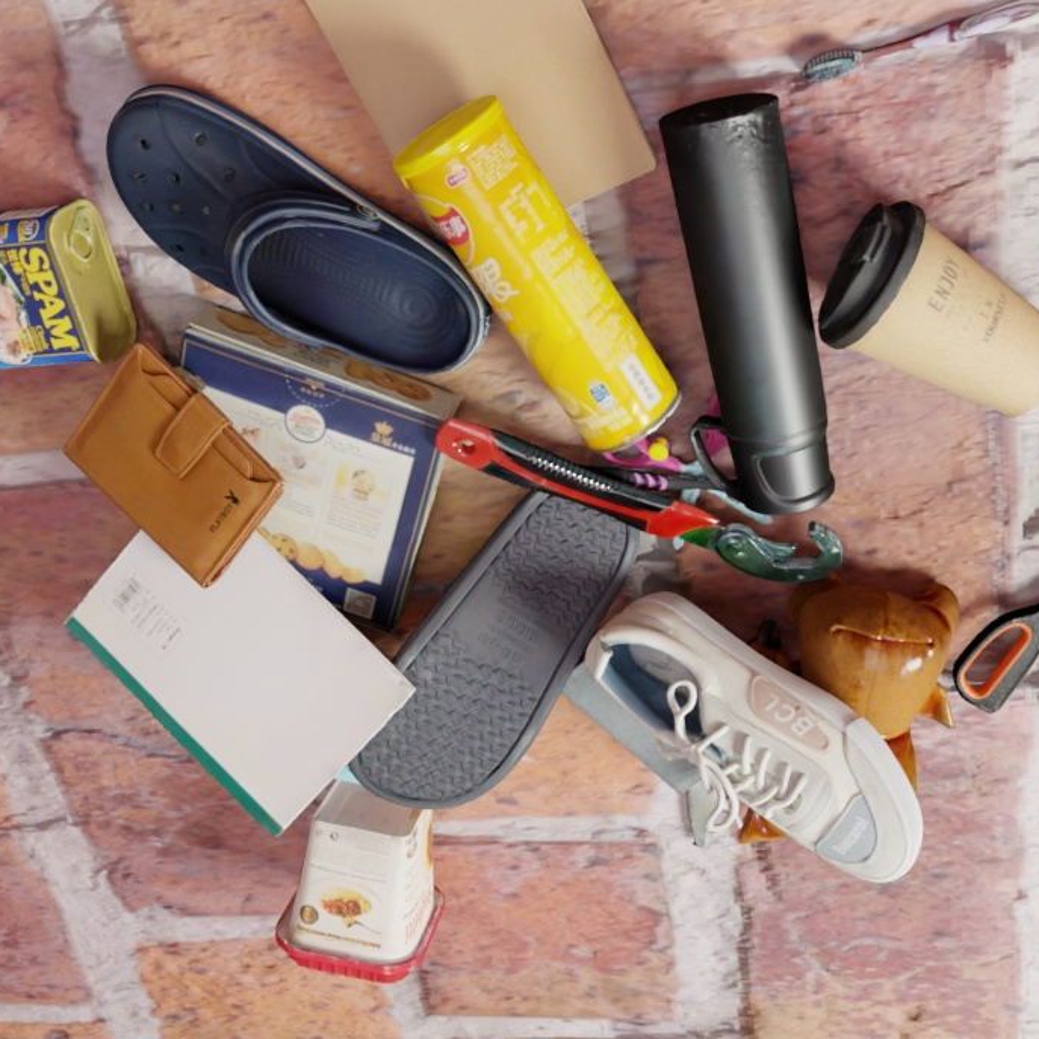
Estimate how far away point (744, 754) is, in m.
0.814
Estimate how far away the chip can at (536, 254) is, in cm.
82.2
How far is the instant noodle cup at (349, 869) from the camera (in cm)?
107.3
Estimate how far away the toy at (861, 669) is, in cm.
93.3
